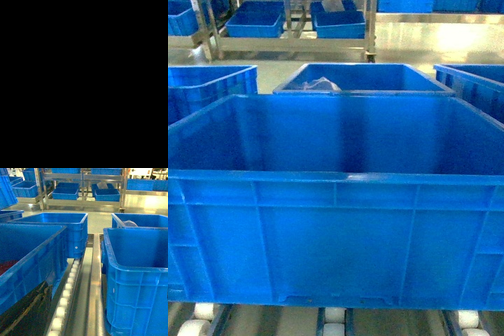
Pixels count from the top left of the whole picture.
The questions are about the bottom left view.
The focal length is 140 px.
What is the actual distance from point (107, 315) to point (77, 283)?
0.714ft

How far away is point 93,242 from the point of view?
0.82 metres

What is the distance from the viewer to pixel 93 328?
315 mm

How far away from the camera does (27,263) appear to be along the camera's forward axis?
26.8 cm

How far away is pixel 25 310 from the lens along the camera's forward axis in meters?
0.07

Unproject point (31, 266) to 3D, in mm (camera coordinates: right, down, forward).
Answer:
(-101, 29, 285)

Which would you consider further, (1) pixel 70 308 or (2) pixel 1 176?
(2) pixel 1 176

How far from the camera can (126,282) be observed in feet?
0.74

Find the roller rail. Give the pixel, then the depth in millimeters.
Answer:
[68, 294], 429 millimeters

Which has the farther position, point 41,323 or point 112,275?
point 112,275

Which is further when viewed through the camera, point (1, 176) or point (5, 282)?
point (1, 176)

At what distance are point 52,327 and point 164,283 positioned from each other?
0.867ft

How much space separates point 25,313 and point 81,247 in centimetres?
56.9

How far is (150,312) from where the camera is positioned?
24.5 centimetres

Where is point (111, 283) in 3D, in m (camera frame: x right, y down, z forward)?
(0.050, 0.058, 0.257)

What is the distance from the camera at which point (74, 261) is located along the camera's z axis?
64.4 cm

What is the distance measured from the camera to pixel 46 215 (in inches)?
38.97

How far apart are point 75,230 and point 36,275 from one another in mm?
328
